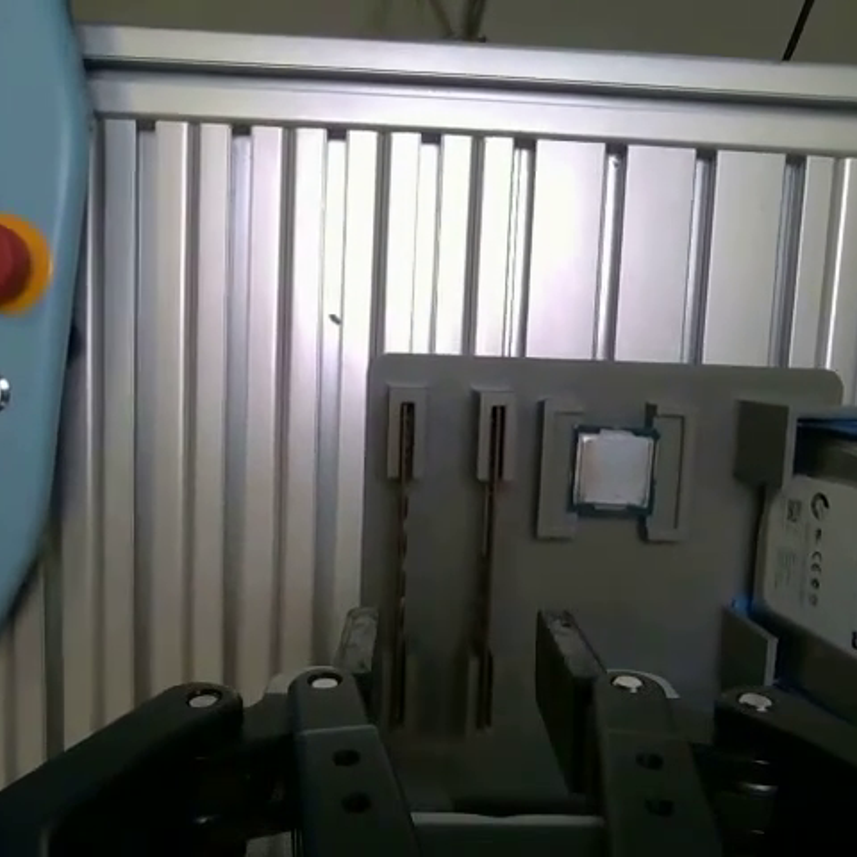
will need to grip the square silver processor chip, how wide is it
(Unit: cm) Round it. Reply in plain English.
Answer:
Maybe 3 cm.
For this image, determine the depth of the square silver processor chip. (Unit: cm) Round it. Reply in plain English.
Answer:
Depth: 29 cm.
